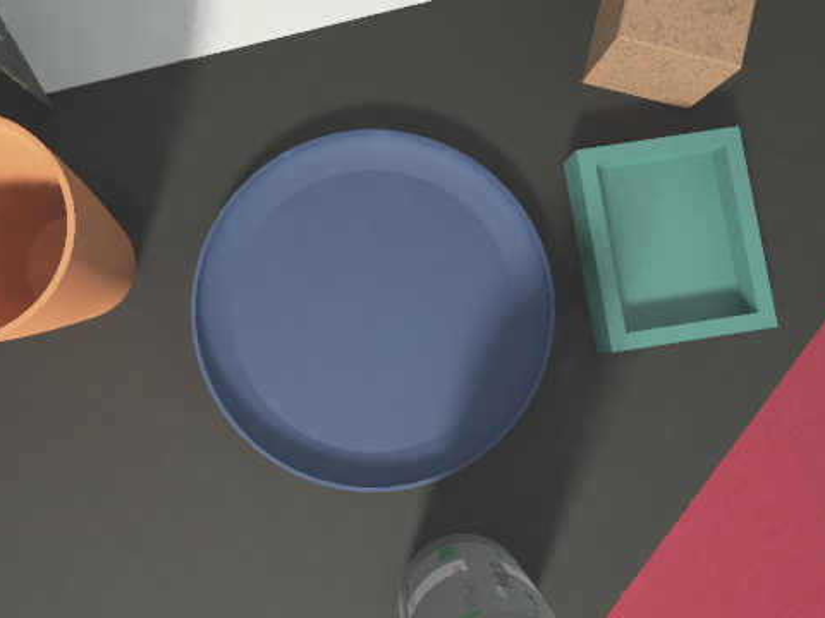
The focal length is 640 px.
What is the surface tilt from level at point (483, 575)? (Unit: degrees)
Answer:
90
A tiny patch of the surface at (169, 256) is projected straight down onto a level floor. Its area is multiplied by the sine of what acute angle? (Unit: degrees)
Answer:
90
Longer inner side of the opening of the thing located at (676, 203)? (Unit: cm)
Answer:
8.3
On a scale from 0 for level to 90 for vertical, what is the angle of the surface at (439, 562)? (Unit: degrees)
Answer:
90
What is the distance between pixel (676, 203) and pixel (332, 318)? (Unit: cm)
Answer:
18.3
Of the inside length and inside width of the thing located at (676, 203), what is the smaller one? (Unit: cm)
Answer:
6.5
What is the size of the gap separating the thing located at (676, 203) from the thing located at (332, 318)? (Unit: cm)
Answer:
2.1
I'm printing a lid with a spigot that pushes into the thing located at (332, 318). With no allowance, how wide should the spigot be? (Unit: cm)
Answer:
17.3
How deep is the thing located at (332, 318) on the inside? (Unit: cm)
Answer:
1.1
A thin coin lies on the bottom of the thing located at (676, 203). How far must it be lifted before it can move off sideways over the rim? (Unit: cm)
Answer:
1.3
